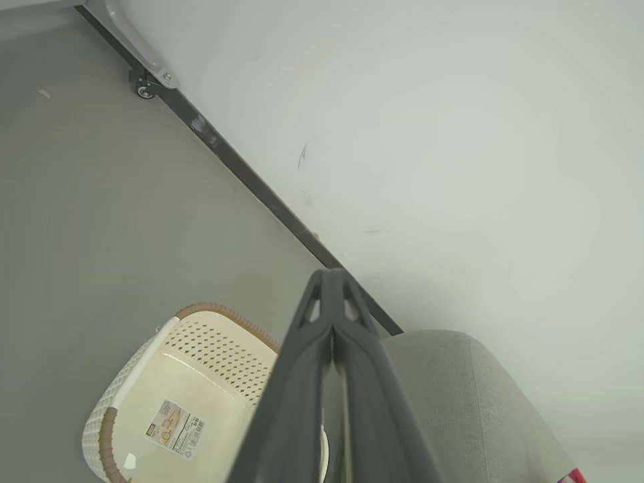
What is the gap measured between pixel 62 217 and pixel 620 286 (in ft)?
4.244

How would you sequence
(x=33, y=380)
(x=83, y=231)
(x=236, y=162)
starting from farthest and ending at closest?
(x=236, y=162) > (x=83, y=231) > (x=33, y=380)

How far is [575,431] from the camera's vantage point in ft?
4.234

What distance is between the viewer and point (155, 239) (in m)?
0.645

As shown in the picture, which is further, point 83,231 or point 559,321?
point 559,321

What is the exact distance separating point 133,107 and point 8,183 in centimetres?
32.8

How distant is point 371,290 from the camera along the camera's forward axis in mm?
1073

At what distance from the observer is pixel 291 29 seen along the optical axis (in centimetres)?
68.5

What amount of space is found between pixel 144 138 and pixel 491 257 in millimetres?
920

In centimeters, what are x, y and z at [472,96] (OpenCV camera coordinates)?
(31.6, -30.5, 67.1)

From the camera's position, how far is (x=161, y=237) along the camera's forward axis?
0.656m

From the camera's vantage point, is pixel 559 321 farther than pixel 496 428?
Yes

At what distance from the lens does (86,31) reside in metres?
0.731

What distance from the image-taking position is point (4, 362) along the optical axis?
40.6 centimetres

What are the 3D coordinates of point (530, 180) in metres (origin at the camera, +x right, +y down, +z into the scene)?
(0.490, -0.145, 0.736)

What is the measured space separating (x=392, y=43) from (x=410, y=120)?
6.19 inches

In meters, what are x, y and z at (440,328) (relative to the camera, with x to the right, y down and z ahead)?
(0.415, 0.302, 1.101)

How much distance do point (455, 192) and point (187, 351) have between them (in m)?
0.693

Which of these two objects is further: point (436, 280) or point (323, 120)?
point (436, 280)

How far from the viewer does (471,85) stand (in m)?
0.660

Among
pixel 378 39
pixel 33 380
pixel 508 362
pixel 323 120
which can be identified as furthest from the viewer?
pixel 508 362

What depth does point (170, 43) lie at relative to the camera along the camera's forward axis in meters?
0.752

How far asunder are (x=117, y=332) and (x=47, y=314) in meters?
0.096
